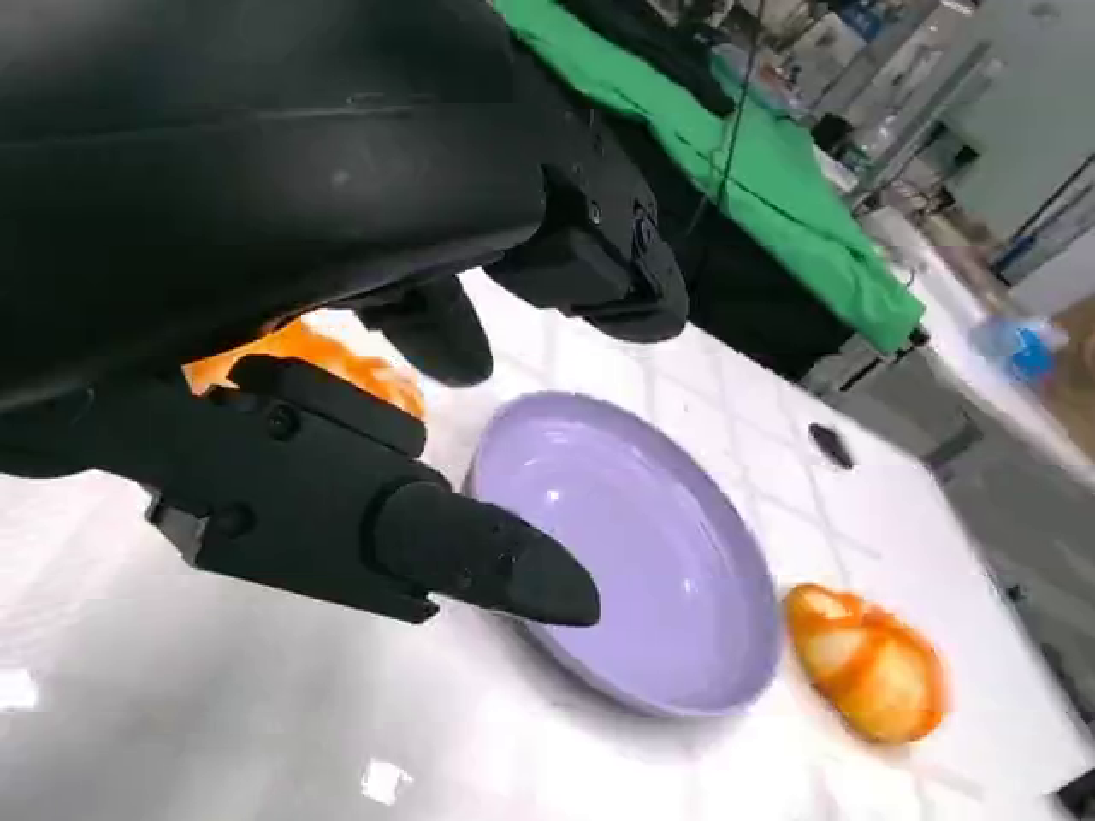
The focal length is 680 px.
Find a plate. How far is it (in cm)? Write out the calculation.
Position in the image: (681, 642)
Endpoints: (558, 394), (699, 715)
Size in pixels = sqrt((699 - 558)**2 + (715 - 394)**2) = 351 px
Real size ~ 18.5 cm
Depth = focal length * real size / size in pixels = 680 * 18.5 / 351 = 35.8 cm
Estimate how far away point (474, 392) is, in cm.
40.2
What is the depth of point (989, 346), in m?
1.10
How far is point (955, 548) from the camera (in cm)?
67.1
